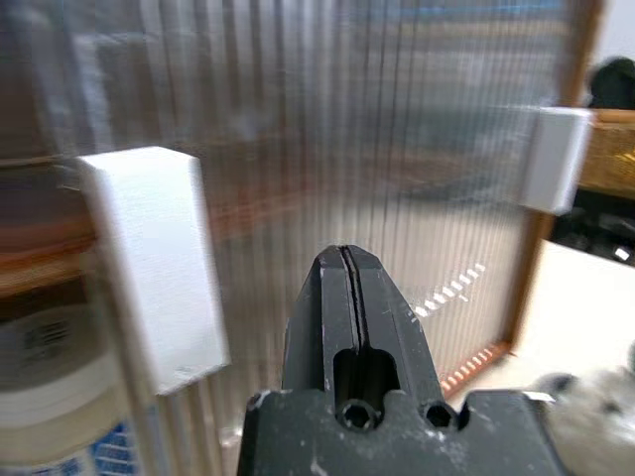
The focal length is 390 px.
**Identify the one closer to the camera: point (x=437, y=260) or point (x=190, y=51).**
Point (x=190, y=51).

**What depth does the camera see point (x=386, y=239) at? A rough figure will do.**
Approximately 7 in.

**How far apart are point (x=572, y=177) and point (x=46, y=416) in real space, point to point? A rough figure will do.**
Approximately 11 in.

